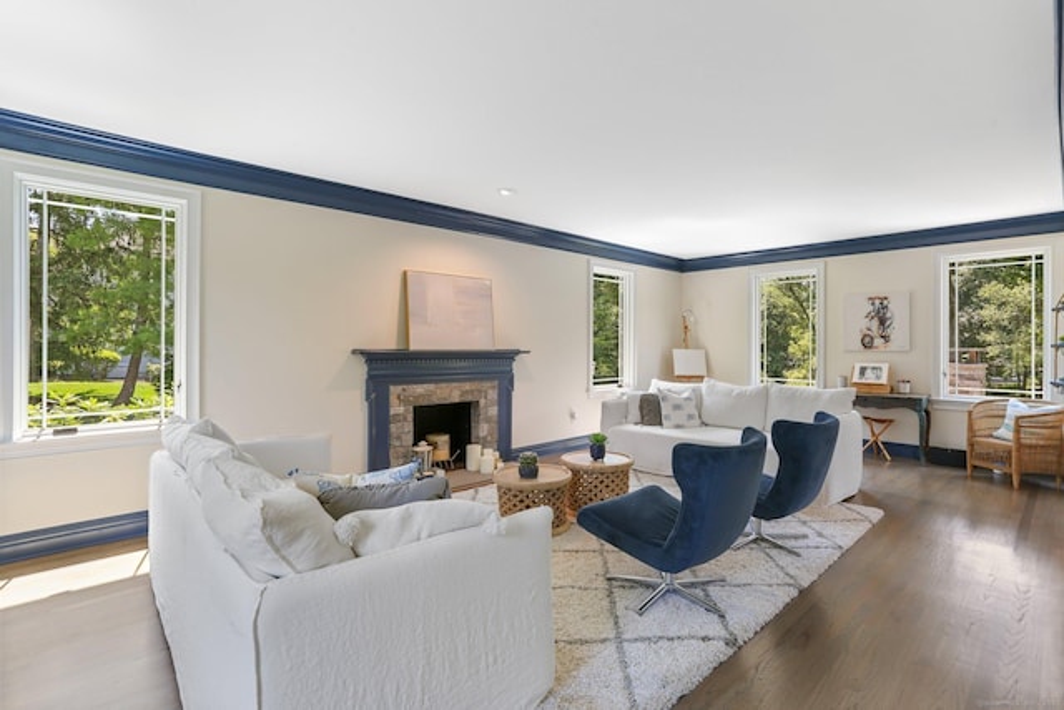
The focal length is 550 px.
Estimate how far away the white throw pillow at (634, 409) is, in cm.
553.1
